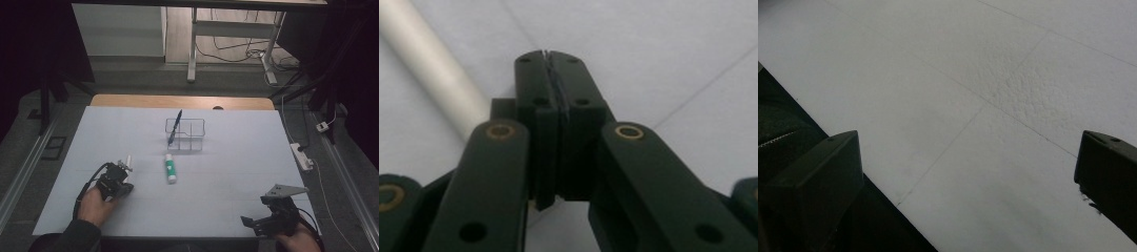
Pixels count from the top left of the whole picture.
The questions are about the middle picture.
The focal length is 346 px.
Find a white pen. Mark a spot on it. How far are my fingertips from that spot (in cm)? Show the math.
Where the fingertips would meet: pixel (536, 99), depth ≈ 10.8 cm
White pen: pixel (400, 22), depth ≈ 10.7 cm
Ahead = object depth - fingertip depth = 10.7 - 10.8 = -0.1 cm
Right of the fingertips ≈ -4.2 cm
Down from the fingertips ≈ -2.4 cm
Distance = sqrt(ahead^2 + right^2 + down^2) = sqrt((-0.1)^2 + (-4.2)^2 + (-2.4)^2) = 4.8 cm
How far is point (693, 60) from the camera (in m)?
0.113
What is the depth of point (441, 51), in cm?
10.7
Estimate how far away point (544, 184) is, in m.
0.084
